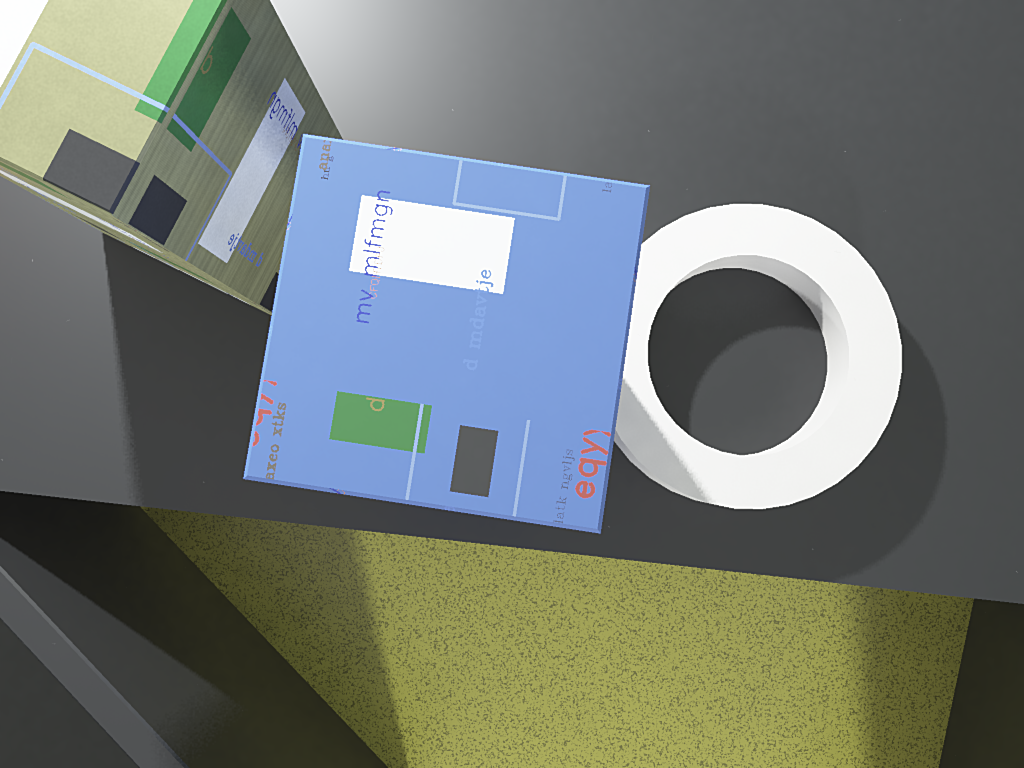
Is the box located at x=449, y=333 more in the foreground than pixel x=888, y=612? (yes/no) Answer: Yes.
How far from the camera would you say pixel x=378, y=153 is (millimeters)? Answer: Approximately 179 mm.
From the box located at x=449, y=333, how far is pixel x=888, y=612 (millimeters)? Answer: Approximately 453 mm.
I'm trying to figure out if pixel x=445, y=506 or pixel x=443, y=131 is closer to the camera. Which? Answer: Pixel x=445, y=506.
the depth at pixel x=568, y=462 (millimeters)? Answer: Approximately 174 mm.
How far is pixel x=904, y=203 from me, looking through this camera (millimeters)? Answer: Approximately 378 mm.
